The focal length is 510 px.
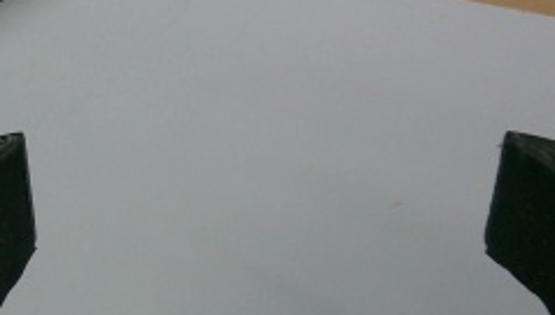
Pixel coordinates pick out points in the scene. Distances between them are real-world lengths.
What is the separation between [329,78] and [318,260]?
14.4 cm

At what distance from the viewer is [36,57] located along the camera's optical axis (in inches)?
14.82

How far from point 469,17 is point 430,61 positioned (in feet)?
0.23

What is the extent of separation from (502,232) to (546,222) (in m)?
0.01

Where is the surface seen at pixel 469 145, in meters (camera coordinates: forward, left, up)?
(0.299, -0.106, 0.007)

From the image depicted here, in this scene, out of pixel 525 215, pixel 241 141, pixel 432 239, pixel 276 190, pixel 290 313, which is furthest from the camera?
pixel 241 141

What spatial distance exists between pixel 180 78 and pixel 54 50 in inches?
4.65

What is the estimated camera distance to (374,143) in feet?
0.99

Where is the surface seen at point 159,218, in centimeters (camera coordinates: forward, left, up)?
(26.3, 6.2, -3.2)

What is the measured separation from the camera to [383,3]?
41.6cm

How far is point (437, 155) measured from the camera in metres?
0.29

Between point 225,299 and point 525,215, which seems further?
point 225,299

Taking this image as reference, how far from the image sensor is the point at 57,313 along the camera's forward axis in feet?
0.74

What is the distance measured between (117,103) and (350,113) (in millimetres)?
153

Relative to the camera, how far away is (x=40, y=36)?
0.40 m

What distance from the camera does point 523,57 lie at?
0.36m

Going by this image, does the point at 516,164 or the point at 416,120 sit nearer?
the point at 516,164

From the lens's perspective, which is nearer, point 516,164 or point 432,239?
point 516,164

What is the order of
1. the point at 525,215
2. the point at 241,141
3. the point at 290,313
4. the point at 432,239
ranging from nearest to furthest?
the point at 525,215 < the point at 290,313 < the point at 432,239 < the point at 241,141

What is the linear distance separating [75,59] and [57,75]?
0.073 ft

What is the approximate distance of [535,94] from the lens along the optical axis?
0.33m

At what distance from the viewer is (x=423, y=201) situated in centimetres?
27.0

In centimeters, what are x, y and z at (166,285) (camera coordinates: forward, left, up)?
(23.5, 5.2, -6.0)
